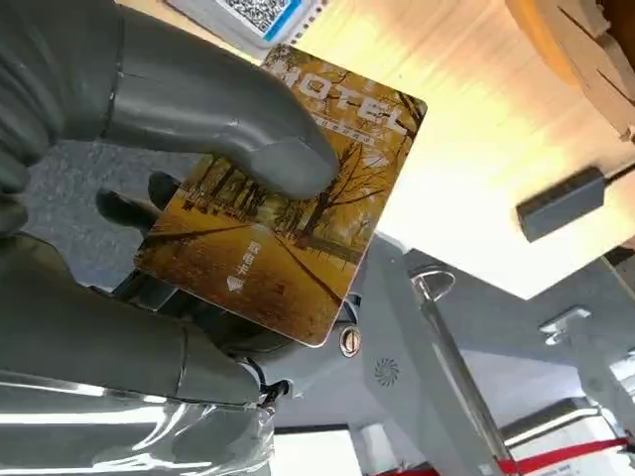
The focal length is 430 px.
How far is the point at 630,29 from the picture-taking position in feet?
0.43

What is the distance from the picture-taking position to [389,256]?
1.65 metres

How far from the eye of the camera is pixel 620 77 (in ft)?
0.42

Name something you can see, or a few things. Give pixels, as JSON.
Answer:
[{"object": "card", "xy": [284, 248]}]

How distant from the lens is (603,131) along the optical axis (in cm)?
32.0
